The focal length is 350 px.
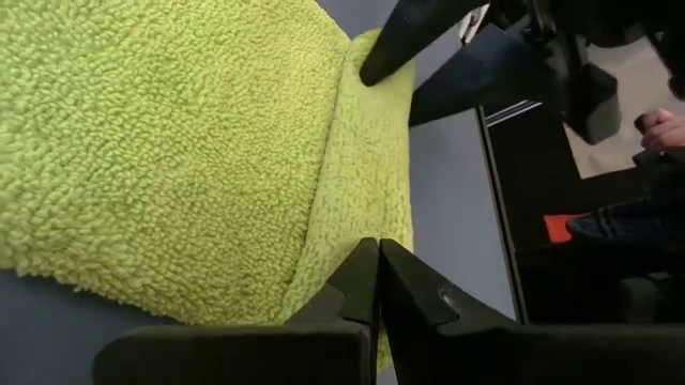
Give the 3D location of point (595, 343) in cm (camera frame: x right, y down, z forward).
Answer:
(2.5, 1.5, 3.5)

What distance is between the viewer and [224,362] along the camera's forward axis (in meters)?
0.036

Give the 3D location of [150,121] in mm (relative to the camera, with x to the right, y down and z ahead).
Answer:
(-56, -21, 98)

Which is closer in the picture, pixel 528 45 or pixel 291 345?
pixel 291 345

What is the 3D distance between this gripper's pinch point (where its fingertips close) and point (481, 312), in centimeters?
5.0

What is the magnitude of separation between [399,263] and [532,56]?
0.490 ft

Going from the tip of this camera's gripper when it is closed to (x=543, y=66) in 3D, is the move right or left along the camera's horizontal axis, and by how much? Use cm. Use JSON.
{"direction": "right", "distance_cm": 8.9}

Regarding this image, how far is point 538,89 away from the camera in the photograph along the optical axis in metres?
0.179

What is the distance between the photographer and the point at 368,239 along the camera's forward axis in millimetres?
106

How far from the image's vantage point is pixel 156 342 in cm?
3.5

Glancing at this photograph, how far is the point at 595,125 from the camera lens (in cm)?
19.3

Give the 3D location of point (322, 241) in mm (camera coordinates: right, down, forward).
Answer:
(-8, 16, 119)

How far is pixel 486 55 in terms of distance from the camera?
18.5cm

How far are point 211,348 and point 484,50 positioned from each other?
0.651 ft

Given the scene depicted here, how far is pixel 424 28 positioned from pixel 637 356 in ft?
0.505

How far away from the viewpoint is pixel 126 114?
3.68 inches

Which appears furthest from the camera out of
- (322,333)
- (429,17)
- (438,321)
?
(429,17)

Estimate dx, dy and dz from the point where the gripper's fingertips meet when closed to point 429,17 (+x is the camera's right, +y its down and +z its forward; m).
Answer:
(0.028, -0.100, 0.047)

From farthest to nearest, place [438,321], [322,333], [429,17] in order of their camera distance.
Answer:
[429,17], [438,321], [322,333]

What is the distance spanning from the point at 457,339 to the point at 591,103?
7.62 inches

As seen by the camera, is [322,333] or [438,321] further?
[438,321]

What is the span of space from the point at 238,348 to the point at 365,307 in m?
0.032

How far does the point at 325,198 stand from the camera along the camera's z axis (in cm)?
12.7

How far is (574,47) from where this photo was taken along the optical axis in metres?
0.169

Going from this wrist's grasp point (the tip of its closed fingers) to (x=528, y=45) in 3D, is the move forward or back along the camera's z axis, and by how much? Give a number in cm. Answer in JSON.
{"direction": "forward", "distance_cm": 6.8}
